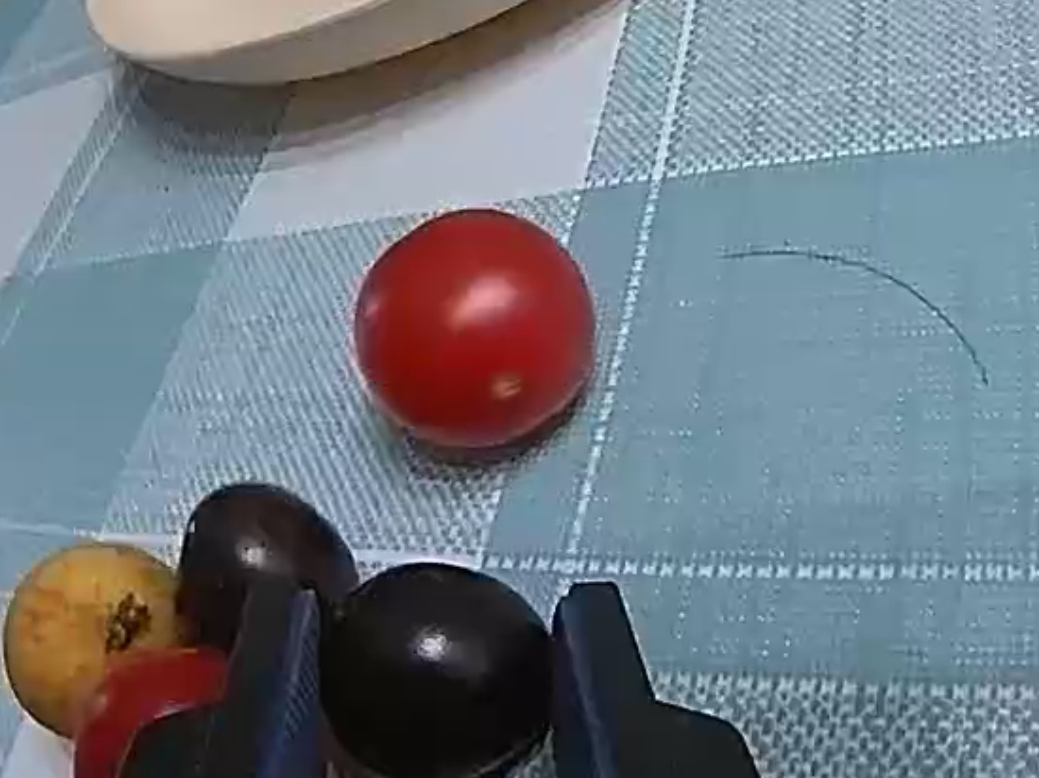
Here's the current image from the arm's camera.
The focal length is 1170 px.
<question>From the camera's view, does putting your hand on the left side of the dark fruit at column 255, row 533 and pushing move the dark fruit at column 255, row 533 toward the red tomato at column 475, row 320?</question>
<answer>yes</answer>
<question>Printing this photo line by line beginning at the top, would the dark fruit at column 255, row 533 start printing earlier than the red tomato at column 475, row 320?</question>
<answer>no</answer>
<question>After swapping the positions of the red tomato at column 475, row 320 and the dark fruit at column 255, row 533 in an editor, which side of the red tomato at column 475, row 320 is the dark fruit at column 255, row 533 on, left or right?</question>
<answer>right</answer>
